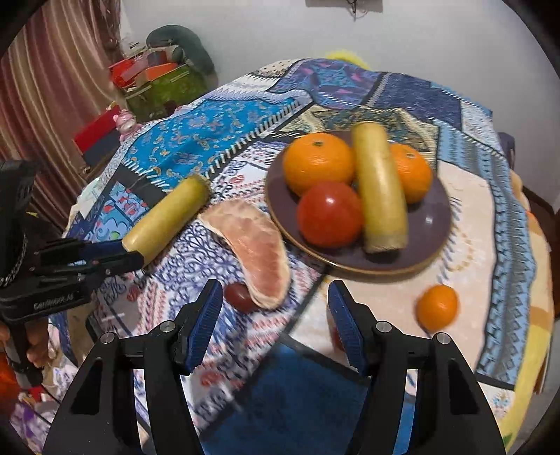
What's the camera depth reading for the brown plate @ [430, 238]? 156 mm
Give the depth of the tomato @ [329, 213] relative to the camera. 141 mm
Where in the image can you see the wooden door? No wooden door in view, so I can't say.
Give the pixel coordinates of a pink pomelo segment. [261, 252]
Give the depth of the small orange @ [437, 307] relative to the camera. 118 mm
